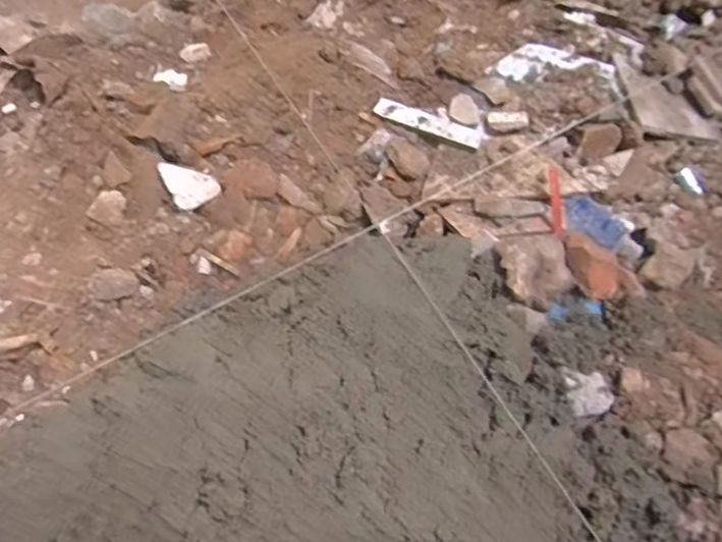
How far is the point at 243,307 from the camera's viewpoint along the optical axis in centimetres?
55.5

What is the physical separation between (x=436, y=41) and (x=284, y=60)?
19.6 centimetres

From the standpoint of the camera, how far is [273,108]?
699mm

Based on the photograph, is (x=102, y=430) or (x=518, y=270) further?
(x=518, y=270)

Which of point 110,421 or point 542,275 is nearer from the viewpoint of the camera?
point 110,421

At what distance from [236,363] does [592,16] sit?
2.081 feet

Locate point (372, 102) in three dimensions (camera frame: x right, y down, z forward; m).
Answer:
(0.013, -0.202, 0.693)

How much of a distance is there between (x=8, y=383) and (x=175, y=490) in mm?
217

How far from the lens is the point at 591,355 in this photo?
55.1 cm

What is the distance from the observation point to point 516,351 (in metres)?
0.52

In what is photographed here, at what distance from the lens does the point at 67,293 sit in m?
0.58

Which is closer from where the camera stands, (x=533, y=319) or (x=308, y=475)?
(x=308, y=475)

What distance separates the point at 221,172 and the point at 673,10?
0.63 m

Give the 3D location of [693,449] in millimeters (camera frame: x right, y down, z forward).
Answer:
(299, 160, 518)

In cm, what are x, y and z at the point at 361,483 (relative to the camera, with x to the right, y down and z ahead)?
(0.0, 17.4, 47.3)

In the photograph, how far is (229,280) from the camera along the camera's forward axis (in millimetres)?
609

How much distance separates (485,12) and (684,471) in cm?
60.6

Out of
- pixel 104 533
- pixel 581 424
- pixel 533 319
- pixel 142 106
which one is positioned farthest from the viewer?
pixel 142 106

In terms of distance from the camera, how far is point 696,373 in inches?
21.28

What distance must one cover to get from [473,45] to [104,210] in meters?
0.49

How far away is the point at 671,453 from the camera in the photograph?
1.689 ft

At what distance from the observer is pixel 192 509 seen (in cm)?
47.7

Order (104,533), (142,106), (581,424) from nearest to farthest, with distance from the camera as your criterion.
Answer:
(104,533)
(581,424)
(142,106)
